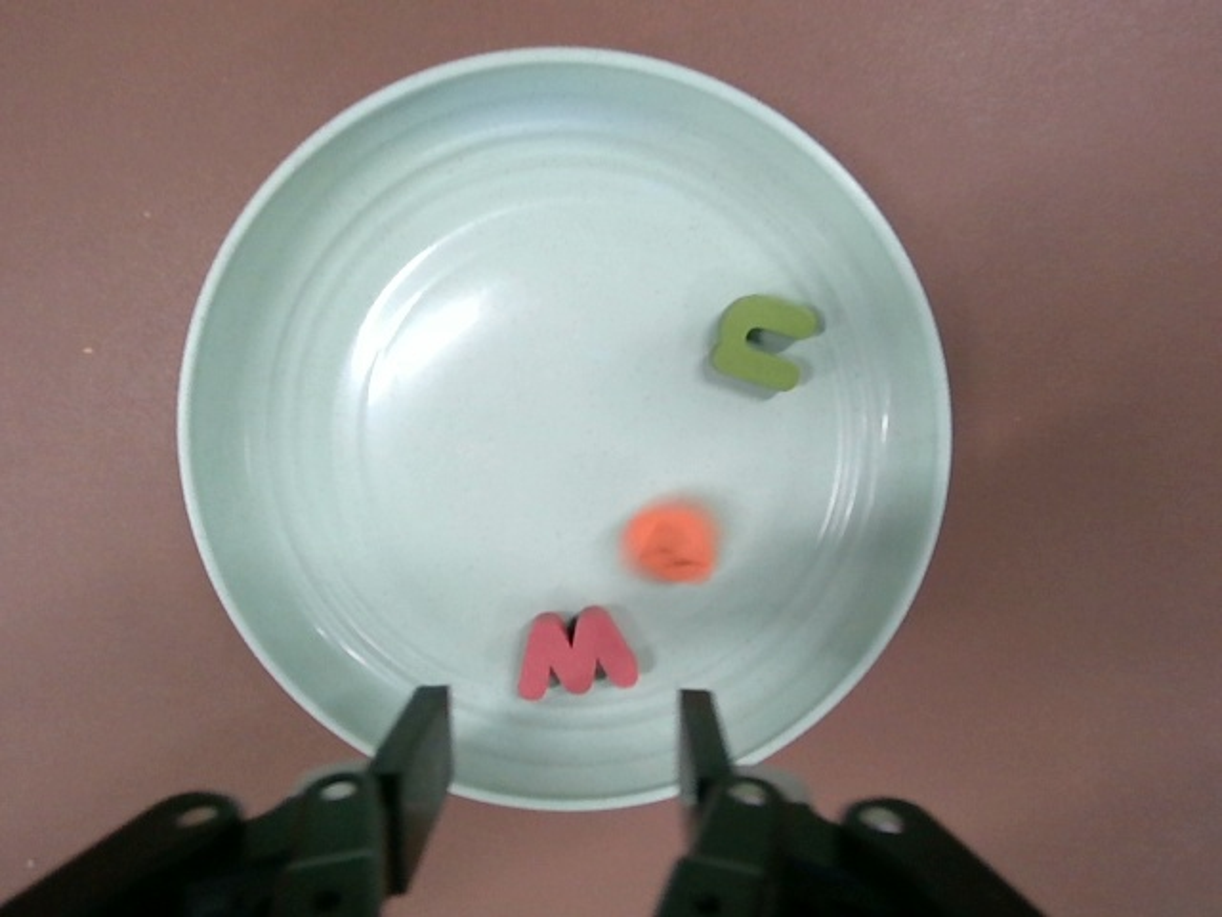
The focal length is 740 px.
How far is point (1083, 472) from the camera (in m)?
0.214
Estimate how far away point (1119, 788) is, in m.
0.233
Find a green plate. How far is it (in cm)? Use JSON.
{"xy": [308, 346], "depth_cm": 20.0}
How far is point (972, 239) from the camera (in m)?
0.202
